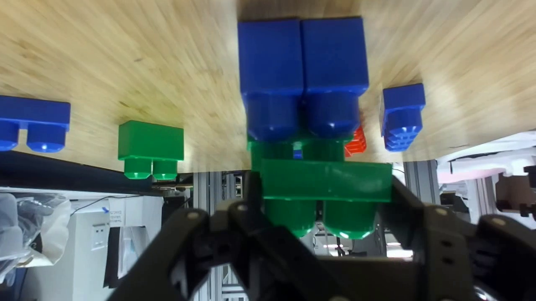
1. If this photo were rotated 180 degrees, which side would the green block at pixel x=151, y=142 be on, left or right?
right
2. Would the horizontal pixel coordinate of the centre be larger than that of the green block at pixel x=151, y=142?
yes
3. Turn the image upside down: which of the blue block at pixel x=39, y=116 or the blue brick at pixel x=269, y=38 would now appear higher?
the blue block
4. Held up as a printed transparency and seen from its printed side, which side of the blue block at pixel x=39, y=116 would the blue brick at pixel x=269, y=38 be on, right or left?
right
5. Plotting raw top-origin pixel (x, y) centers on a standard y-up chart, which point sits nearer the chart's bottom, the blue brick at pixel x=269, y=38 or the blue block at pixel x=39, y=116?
the blue brick
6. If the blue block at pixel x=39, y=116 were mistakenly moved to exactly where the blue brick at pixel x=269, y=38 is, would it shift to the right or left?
right
